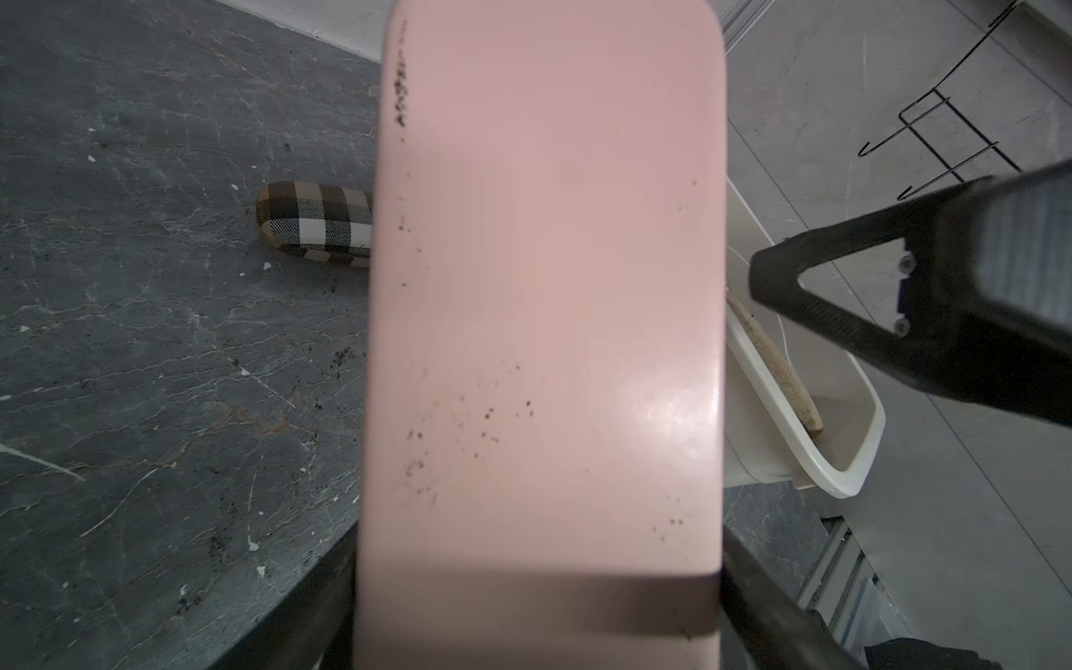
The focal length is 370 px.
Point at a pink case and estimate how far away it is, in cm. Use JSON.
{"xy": [541, 526], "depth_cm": 6.8}
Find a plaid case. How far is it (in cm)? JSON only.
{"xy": [314, 219], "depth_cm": 26.8}
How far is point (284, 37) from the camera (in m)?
0.39
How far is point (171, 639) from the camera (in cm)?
17.1
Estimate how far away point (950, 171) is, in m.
0.47
